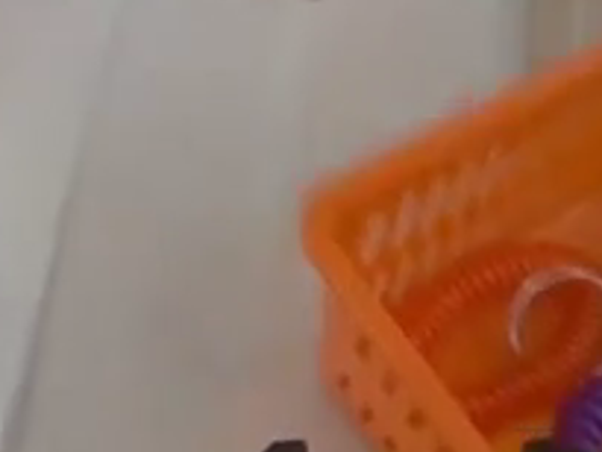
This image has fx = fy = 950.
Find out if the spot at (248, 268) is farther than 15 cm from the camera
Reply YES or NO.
YES
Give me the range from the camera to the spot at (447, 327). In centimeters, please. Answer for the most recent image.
19.8
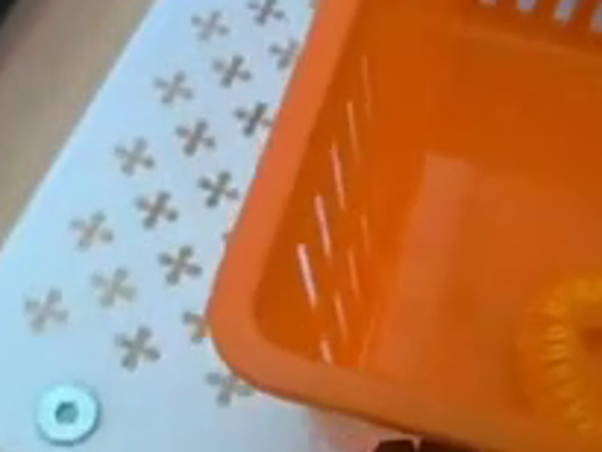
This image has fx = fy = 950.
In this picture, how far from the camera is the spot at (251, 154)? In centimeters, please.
16.9
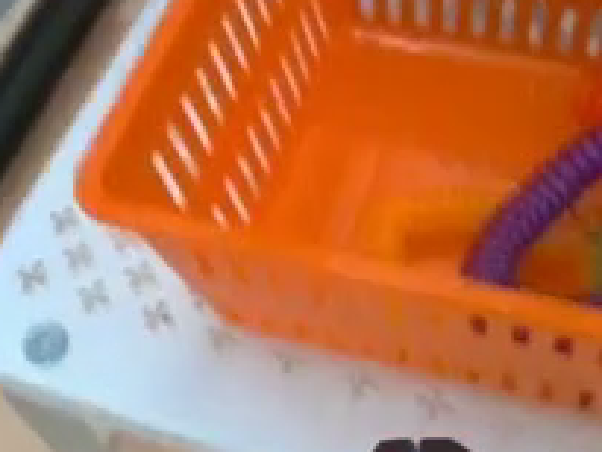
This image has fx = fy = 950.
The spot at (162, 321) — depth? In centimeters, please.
20.8
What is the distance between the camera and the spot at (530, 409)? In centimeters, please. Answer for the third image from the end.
18.9
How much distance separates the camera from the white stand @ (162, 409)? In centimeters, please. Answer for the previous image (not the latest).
14.6
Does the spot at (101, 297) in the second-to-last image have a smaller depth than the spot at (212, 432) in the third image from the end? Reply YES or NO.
YES
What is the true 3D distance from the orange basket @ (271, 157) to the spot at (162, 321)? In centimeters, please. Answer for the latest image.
4.9
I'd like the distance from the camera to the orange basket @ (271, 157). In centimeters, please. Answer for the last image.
23.0
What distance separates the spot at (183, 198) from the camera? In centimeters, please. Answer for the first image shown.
20.5
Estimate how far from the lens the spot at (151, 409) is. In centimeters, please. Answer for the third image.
19.7
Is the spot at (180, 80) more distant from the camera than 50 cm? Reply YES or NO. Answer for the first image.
NO
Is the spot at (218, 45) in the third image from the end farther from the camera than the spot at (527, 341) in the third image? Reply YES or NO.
YES
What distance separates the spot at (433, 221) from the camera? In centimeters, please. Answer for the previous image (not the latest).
17.8
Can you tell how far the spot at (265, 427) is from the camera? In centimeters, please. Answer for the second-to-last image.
14.5
